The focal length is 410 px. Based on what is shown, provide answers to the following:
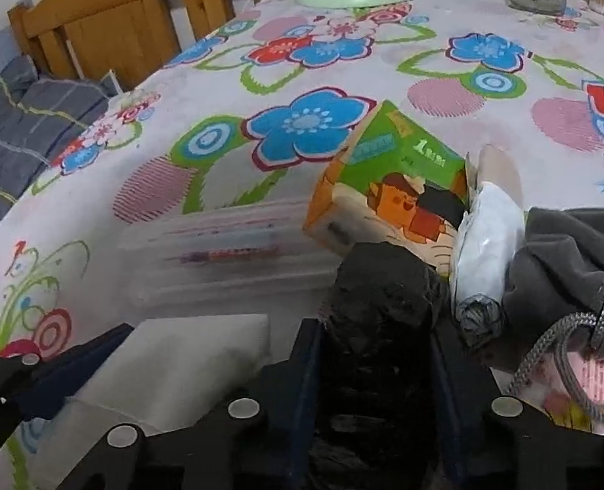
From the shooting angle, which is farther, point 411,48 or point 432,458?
point 411,48

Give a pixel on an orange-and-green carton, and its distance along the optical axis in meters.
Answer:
(390, 187), 0.144 meters

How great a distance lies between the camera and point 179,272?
17.9cm

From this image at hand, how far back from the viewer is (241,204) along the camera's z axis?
210 millimetres

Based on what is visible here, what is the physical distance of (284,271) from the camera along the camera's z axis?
0.167 metres

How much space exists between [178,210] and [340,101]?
129mm

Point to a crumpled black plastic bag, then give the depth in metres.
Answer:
(371, 370), 0.104 metres

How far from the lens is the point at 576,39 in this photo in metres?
0.292

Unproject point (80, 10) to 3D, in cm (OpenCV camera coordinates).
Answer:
(-56.3, -54.2, 74.8)

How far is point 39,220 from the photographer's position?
244mm

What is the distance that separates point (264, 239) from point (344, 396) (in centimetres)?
7.9

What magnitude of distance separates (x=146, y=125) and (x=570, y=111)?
309mm

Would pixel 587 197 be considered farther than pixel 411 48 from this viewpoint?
No

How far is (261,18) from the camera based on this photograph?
42.8 cm

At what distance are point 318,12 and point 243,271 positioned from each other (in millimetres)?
370

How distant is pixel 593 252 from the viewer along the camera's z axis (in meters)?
0.097

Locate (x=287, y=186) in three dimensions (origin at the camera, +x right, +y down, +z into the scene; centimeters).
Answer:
(-0.8, -3.0, 21.1)

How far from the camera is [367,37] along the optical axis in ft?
1.102

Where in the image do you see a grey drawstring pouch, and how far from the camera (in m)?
(587, 279), 0.093 m

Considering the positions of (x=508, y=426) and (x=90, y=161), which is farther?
(x=90, y=161)
